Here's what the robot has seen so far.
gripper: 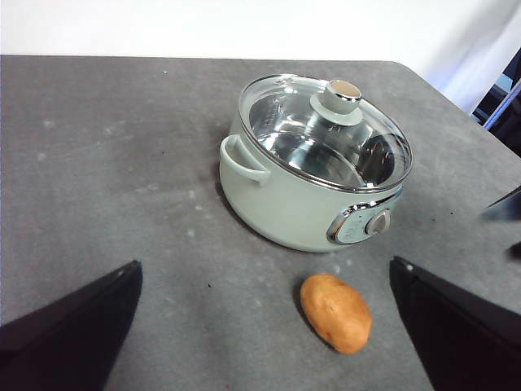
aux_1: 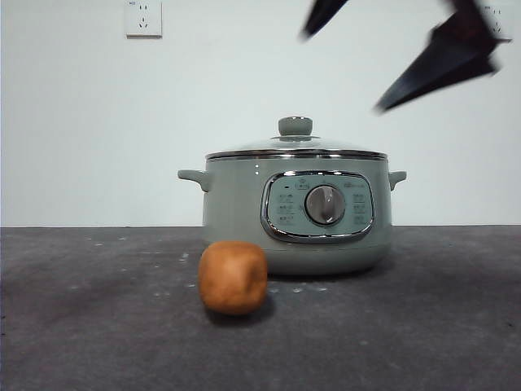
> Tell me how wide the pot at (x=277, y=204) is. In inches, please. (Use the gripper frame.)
9 inches
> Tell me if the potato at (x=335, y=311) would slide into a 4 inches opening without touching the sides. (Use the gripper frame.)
Yes
